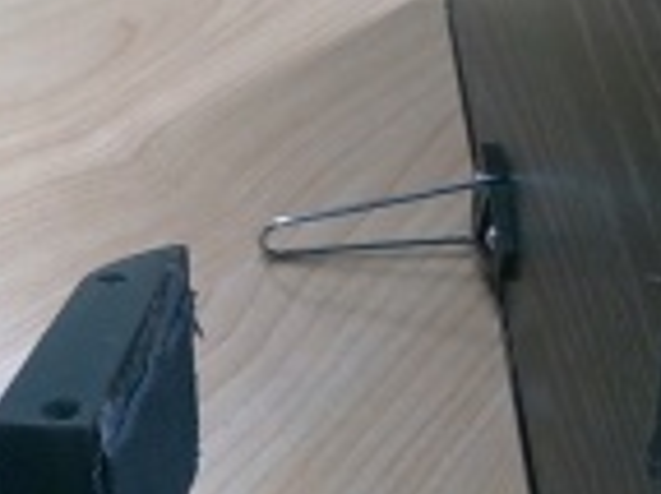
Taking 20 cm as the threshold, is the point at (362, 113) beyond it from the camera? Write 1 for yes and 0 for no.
1

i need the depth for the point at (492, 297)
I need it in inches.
11.9

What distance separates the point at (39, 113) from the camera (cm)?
29.6

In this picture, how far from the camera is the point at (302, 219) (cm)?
29.8

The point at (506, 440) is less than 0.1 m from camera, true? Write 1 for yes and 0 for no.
0

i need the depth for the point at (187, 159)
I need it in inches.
11.9

